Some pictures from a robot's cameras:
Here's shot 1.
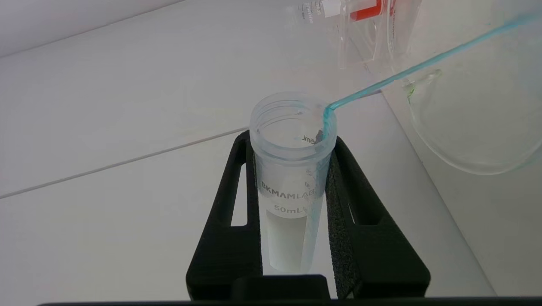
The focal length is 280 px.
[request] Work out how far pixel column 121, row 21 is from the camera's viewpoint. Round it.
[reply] 58 cm
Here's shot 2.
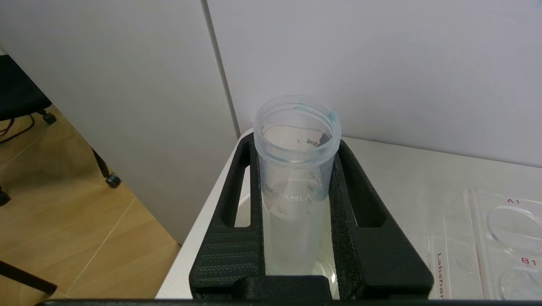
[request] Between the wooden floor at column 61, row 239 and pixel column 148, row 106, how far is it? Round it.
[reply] 120 cm
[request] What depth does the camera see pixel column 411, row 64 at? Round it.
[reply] 22 cm
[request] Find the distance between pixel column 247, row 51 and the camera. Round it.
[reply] 27 cm
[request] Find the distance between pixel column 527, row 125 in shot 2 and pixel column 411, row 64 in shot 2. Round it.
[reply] 11 cm
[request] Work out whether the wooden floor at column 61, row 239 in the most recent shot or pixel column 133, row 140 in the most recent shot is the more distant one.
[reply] The wooden floor at column 61, row 239 in the most recent shot
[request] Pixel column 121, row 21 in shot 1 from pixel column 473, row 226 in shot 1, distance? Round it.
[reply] 71 cm
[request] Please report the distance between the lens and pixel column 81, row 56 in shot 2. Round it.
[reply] 40 cm
